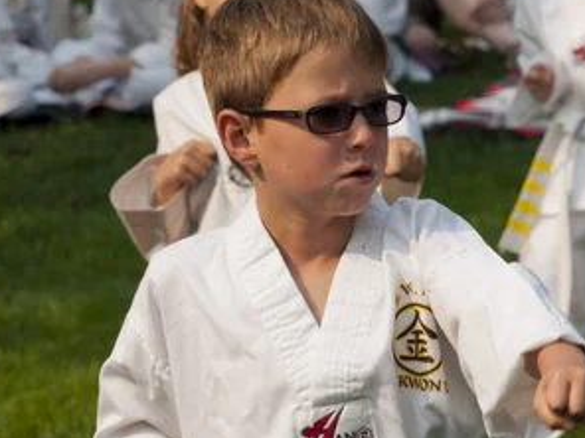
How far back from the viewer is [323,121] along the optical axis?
5.35 m

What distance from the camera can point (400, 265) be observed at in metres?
5.45

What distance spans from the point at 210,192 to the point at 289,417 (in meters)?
2.45

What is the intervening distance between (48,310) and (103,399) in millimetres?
7012

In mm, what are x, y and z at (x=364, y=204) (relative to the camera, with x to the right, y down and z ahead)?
(102, -21, 5409)

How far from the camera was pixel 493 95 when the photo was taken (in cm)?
1747

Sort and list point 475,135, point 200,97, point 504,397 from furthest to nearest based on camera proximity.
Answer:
point 475,135 → point 200,97 → point 504,397

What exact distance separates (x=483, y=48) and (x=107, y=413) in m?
15.0

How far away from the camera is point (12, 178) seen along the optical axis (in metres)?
15.9

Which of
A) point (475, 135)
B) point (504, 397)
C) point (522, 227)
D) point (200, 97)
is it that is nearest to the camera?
point (504, 397)

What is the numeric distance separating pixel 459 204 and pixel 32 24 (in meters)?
5.46

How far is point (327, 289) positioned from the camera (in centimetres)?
552

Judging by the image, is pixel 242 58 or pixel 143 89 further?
pixel 143 89

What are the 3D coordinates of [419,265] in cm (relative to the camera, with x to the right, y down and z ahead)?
(18, 7, 545)

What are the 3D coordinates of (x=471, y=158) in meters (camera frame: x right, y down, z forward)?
(0.73, -0.25, 15.58)

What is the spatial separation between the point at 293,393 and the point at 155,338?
1.09 ft

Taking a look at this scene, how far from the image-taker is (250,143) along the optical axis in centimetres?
557

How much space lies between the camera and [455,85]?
61.1 ft

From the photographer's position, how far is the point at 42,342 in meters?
12.1

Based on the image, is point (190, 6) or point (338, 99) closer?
point (338, 99)

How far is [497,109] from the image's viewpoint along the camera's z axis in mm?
16695

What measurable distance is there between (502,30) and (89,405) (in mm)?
9242

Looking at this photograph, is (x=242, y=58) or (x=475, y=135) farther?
(x=475, y=135)
